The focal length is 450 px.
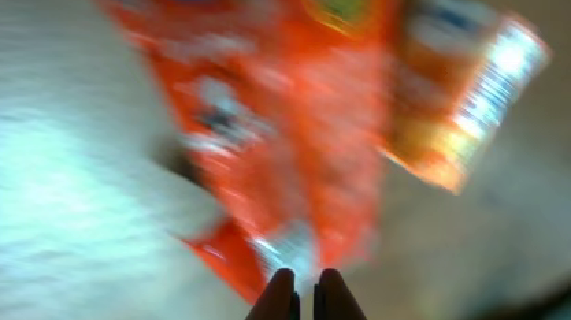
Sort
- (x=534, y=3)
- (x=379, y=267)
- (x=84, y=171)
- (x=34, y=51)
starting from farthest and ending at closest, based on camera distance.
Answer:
(x=379, y=267) > (x=534, y=3) > (x=84, y=171) > (x=34, y=51)

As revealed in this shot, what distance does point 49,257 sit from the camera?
175mm

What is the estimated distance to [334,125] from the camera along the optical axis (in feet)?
0.51

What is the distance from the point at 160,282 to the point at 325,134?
0.354ft

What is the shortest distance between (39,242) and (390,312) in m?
0.24

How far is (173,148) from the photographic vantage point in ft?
0.58

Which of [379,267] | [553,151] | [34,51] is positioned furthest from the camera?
[553,151]

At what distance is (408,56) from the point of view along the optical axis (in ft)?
0.63

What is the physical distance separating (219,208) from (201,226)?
0.44 inches

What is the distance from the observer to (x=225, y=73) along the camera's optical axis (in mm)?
136

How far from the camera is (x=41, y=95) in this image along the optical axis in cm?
14.5

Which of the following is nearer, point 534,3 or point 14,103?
point 14,103

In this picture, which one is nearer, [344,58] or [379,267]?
[344,58]

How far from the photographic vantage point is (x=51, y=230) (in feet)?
0.56

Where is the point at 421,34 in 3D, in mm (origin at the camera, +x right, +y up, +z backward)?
(59, 55, -189)

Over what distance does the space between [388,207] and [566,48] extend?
0.15 m

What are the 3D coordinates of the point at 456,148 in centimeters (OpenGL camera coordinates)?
(6.9, 0.5, -17.7)

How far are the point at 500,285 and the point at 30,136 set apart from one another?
1.261ft

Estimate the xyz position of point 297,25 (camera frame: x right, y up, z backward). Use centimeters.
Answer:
(0.4, 4.3, -13.9)

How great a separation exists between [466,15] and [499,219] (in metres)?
0.21

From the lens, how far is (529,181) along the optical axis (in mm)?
329

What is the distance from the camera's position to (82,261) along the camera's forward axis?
0.598ft

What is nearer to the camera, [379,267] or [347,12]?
[347,12]
